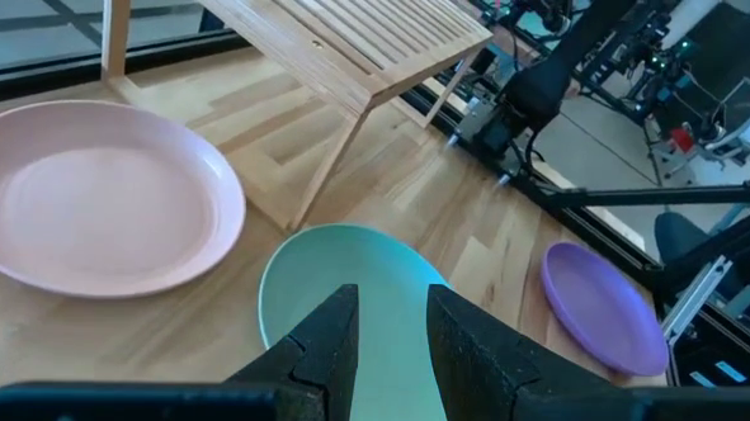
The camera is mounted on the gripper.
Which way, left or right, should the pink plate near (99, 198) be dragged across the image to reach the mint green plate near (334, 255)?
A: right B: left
A
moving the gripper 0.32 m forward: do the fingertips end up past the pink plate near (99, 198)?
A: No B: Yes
B
